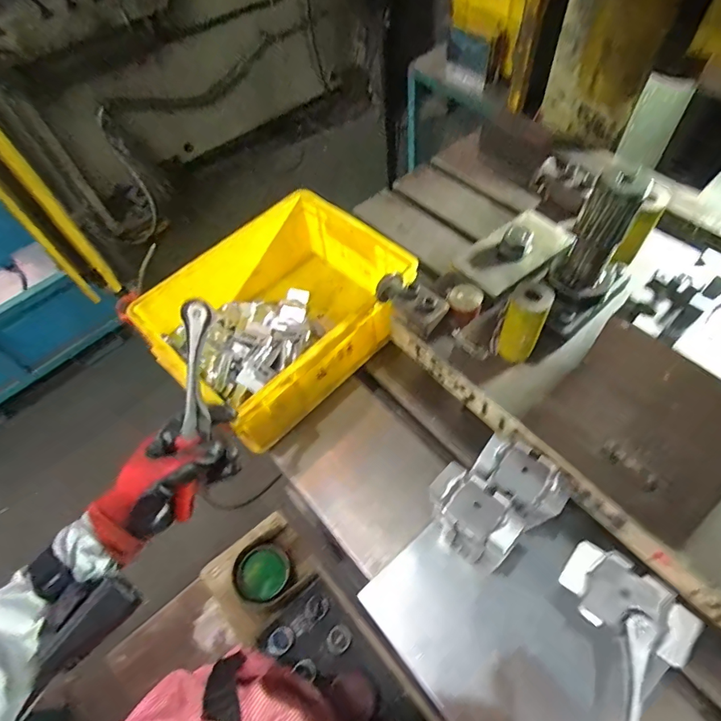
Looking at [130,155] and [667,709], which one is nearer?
[667,709]

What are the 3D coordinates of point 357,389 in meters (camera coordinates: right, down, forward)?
(-0.004, 0.043, 0.671)

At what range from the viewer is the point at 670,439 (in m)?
0.465

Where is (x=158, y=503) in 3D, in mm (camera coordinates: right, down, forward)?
(-186, 132, 414)

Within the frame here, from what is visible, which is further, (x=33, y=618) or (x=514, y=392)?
(x=514, y=392)

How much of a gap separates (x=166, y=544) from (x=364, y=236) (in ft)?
4.591

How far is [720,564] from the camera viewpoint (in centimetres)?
40.0

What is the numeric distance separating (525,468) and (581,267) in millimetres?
231

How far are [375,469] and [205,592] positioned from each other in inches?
41.67

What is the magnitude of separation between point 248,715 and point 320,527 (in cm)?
40.2

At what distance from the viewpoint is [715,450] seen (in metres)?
0.446

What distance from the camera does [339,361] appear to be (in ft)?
2.123

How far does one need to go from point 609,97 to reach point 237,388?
49.3 centimetres

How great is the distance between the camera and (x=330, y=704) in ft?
1.808

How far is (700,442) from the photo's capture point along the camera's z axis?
453 millimetres

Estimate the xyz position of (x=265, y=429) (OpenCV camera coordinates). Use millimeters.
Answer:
(-132, 95, 623)

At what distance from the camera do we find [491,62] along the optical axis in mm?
1279

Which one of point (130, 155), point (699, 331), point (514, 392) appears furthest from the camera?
point (130, 155)

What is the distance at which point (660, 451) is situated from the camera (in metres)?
0.462

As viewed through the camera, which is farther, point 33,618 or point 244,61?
point 244,61

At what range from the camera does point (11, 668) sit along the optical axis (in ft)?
1.111

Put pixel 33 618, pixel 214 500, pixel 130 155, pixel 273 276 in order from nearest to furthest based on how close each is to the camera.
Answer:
pixel 33 618, pixel 273 276, pixel 214 500, pixel 130 155

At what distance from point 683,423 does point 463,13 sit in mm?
1338
